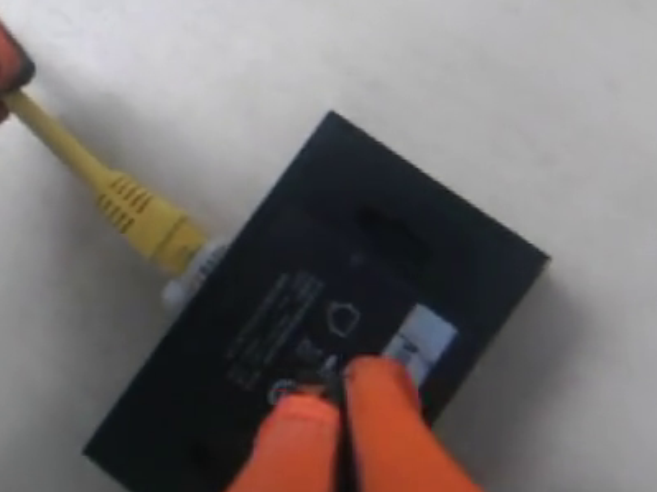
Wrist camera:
> how far point (223, 203) from the black network box seen at (372, 239)
In centimeters, please. A rough figure will do. Leave out the unit.
5
> what is distance of the black network box seen at (372, 239) to the camera
In centimeters, please. A rough figure will do. Leave out the unit.
15
> For my depth test, please say which of point (165, 163) and point (366, 321) is the farther object.
point (165, 163)
> What's the distance from my viewpoint to point (422, 282) in centimeters? A rough figure will do. Leave out the unit.
15
